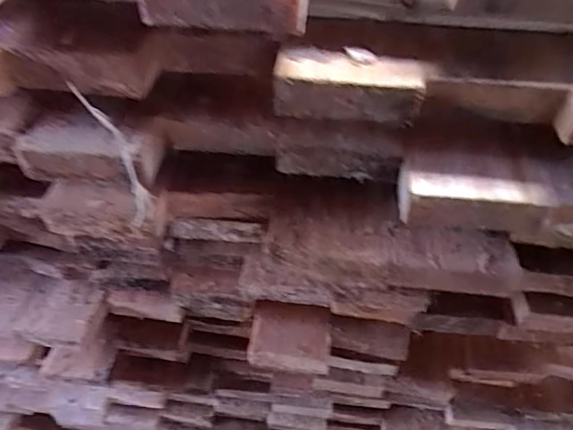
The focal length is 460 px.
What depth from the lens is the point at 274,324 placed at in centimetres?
37.2

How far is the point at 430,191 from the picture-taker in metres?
0.20

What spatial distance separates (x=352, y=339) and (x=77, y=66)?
0.888ft

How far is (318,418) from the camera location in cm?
49.5

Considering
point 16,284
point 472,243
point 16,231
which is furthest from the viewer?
point 16,284

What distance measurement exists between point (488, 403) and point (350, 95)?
391 millimetres

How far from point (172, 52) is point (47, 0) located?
0.264ft

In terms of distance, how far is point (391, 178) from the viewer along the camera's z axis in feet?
0.77

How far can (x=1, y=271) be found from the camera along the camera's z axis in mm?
396

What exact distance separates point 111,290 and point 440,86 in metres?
0.29

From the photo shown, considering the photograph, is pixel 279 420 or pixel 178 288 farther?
pixel 279 420

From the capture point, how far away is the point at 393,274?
22.8cm

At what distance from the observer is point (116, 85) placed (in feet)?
0.67

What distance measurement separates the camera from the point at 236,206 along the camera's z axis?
258 mm

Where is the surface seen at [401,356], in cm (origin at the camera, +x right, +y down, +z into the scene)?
(9.1, 11.2, 36.7)

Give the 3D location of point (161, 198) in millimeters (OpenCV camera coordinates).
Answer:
(-69, -9, 254)

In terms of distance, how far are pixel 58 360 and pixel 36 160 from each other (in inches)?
10.96

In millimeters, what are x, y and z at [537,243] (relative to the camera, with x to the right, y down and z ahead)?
(139, 16, 257)

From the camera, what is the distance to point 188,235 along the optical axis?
30.2 cm

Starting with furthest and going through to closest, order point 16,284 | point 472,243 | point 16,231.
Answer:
point 16,284
point 16,231
point 472,243

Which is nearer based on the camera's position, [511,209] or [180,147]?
[511,209]

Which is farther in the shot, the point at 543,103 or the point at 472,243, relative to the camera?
the point at 472,243
